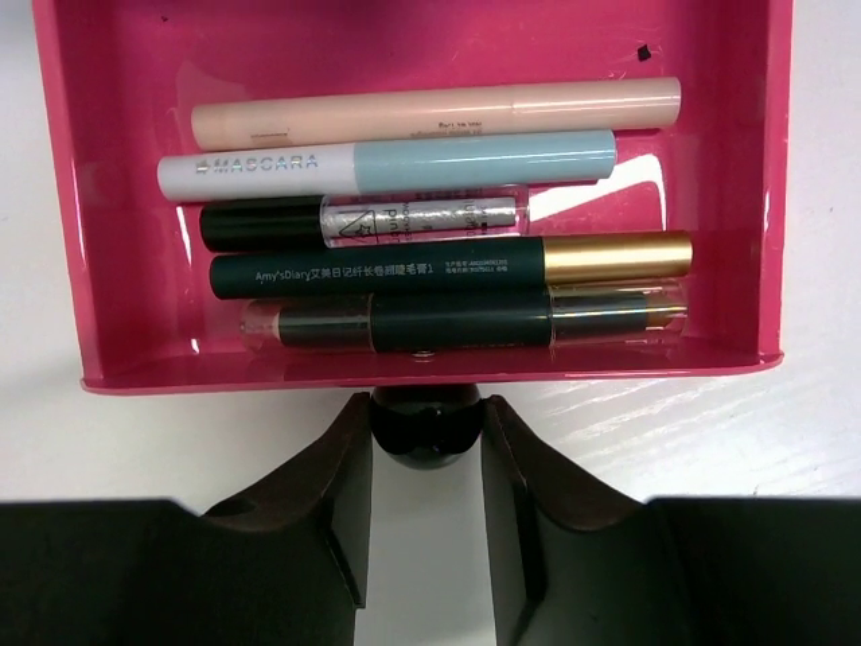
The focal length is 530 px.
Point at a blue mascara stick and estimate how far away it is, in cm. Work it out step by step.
Pixel: (390, 167)
Edge pixels: (158, 180), (616, 154)
Size in the image = sqrt((616 - 158)^2 + (180 - 154)^2) = 459 px
Real size: about 12.8 cm
Depth = focal length * real size / size in the image = 530 * 12.8 / 459 = 14.8 cm
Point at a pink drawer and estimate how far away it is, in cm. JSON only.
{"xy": [108, 202], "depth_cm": 14.1}
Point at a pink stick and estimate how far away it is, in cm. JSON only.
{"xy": [431, 112], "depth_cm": 14.6}
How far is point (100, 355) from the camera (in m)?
0.138
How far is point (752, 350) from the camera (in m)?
0.133
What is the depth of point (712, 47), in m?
0.138
